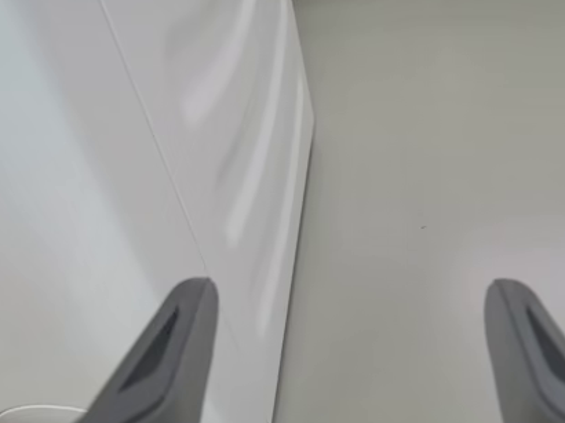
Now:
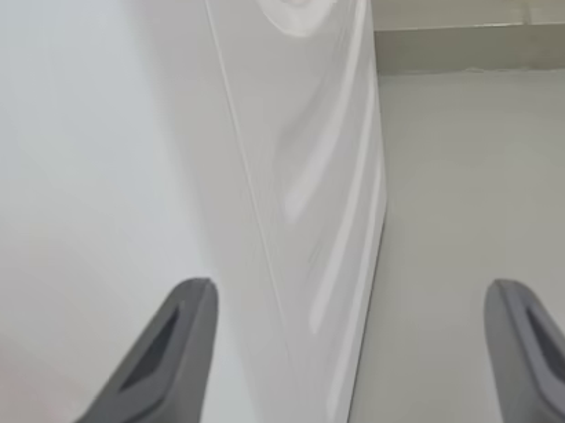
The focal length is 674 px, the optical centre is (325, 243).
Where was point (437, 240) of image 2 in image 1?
[366, 155]
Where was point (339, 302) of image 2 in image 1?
[263, 216]
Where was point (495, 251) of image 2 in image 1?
[423, 161]
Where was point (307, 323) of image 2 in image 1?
[225, 233]
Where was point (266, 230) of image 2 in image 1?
[161, 133]
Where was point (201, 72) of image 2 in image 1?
out of view
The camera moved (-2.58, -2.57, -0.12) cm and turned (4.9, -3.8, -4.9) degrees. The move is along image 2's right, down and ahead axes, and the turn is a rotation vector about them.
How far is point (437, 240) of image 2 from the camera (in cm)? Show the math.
Same point in image 1: (366, 155)
Lens distortion: small
With the camera's turn undone = (366, 155) rotated by (-4.9, 3.8, 4.9) degrees = (416, 218)
Disparity in y = 218 - 240 = -22 px
Pixels from centre = 218 - 243 = -25 px
Depth = (focal length · move down - pixels from centre · move ahead) / disparity = (674 · (-2.57) - (-25) · (-0.12)) / (-22) = (-1732.18 - 3) / (-22) = -1735.18 / (-22) = 78.9 cm
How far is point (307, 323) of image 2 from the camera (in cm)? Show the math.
Same point in image 1: (225, 233)
Lens distortion: small
With the camera's turn undone = (225, 233) rotated by (-4.9, 3.8, 4.9) degrees = (269, 284)
Disparity in y = 284 - 323 = -39 px
Pixels from centre = 284 - 243 = 41 px
Depth = (focal length · move down - pixels from centre · move ahead) / disparity = (674 · (-2.57) - 41 · (-0.12)) / (-39) = (-1732.18 - (-4.92)) / (-39) = -1727.26 / (-39) = 44.3 cm
